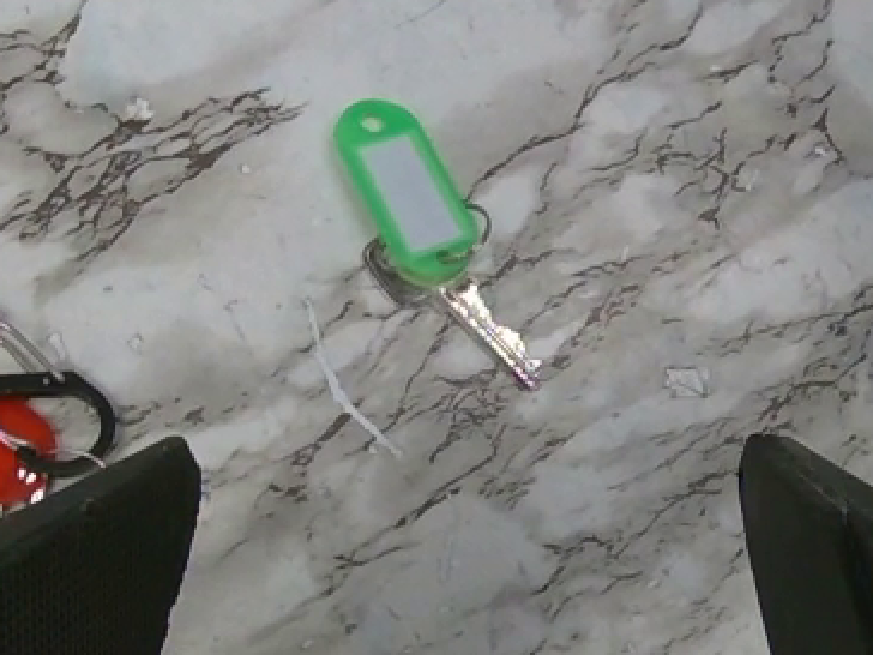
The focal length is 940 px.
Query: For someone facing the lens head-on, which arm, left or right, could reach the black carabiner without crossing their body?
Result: right
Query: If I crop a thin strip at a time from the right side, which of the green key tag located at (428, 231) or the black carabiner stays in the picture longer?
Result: the black carabiner
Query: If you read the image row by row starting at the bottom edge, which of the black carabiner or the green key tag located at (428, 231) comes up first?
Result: the black carabiner
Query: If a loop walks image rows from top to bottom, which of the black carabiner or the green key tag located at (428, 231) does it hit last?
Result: the black carabiner
